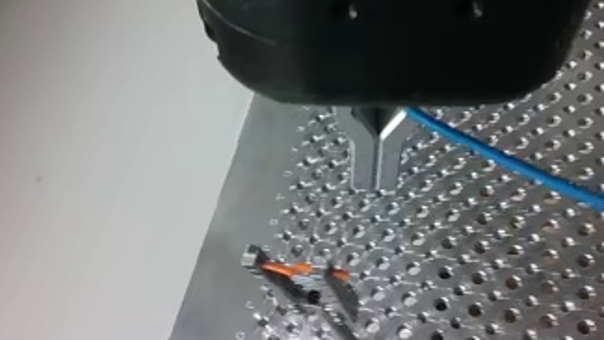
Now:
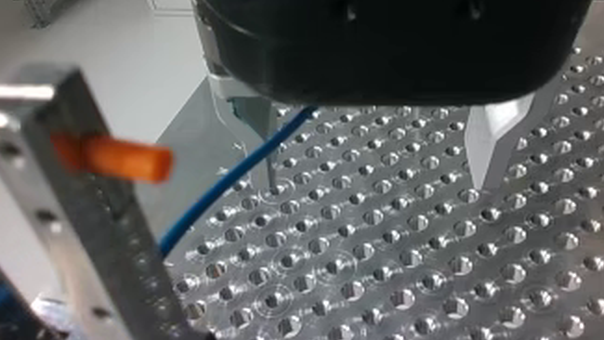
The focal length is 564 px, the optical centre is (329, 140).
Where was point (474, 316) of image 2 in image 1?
[462, 219]
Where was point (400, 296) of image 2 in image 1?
[420, 208]
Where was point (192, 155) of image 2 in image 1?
[277, 116]
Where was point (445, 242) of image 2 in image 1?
[446, 172]
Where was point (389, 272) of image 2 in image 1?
[413, 194]
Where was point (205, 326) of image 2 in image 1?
[310, 233]
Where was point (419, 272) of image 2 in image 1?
[430, 193]
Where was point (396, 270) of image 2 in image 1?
[417, 192]
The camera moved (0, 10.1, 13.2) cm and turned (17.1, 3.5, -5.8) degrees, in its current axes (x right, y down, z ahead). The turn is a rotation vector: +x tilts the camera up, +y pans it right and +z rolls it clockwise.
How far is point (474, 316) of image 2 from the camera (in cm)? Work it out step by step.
Same point in image 1: (462, 219)
Lens distortion: small
With the camera's turn undone = (462, 219) rotated by (-17.1, -3.5, 5.8) degrees = (419, 414)
Parallax in y = 414 - 316 = 98 px
Pixels from centre = 414 - 140 = 274 px
Depth = (focal length · move down - pixels from centre · move ahead) / parallax = (564 · 10.1 - 274 · 13.2) / 98 = (5696.4 - 3616.8) / 98 = 2079.6 / 98 = 21.2 cm
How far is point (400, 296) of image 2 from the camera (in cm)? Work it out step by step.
Same point in image 1: (420, 208)
Lens distortion: small
With the camera's turn undone = (420, 208) rotated by (-17.1, -3.5, 5.8) degrees = (374, 397)
Parallax in y = 397 - 296 = 101 px
Pixels from centre = 397 - 140 = 257 px
Depth = (focal length · move down - pixels from centre · move ahead) / parallax = (564 · 10.1 - 257 · 13.2) / 101 = (5696.4 - 3392.4) / 101 = 2304 / 101 = 22.8 cm
